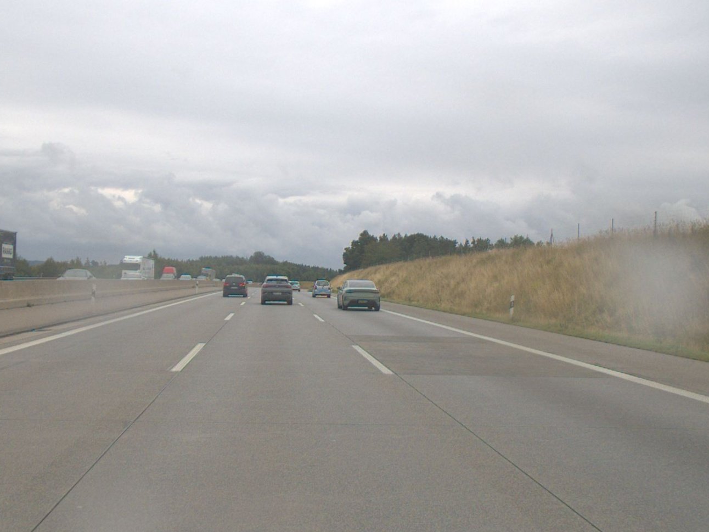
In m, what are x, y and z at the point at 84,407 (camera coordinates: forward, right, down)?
(10.12, -3.14, 1.56)

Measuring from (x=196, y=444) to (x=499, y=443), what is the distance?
2839 millimetres

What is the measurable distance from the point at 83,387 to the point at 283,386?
2.73 m

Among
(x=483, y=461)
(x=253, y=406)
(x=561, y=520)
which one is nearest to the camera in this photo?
(x=561, y=520)

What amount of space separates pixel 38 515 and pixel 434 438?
13.8 feet

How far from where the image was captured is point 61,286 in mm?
36290

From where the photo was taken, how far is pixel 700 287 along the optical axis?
2951 cm

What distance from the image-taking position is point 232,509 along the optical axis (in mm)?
5889

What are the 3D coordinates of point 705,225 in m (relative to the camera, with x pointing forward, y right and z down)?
(35.31, 13.53, -1.49)

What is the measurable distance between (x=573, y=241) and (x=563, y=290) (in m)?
9.22

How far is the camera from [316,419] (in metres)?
9.56

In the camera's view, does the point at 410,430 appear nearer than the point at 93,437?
No

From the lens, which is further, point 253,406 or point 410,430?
point 253,406

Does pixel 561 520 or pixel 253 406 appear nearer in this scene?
pixel 561 520

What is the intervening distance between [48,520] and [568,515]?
3.36m

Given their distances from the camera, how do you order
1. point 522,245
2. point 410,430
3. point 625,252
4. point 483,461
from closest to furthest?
point 483,461 < point 410,430 < point 625,252 < point 522,245

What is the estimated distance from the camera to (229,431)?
8.77 metres

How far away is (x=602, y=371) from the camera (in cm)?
1543

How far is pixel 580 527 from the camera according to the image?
559 cm

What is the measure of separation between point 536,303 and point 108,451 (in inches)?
1466

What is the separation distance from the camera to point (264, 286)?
162 feet

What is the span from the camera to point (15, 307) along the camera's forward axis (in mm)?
29072

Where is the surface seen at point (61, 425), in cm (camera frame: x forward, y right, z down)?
(882, -298, 154)
